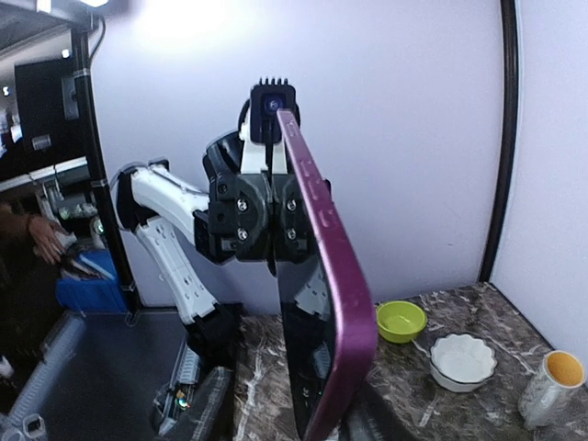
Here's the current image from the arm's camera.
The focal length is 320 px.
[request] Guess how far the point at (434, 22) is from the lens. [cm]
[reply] 56.5 centimeters
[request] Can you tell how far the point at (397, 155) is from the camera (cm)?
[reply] 68.6 centimeters
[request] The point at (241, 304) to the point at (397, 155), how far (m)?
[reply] 0.537 meters
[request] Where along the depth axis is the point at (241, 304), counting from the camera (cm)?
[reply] 79.8 centimeters
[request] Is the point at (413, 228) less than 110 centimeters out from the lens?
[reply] yep
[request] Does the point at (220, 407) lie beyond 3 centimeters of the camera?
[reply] yep
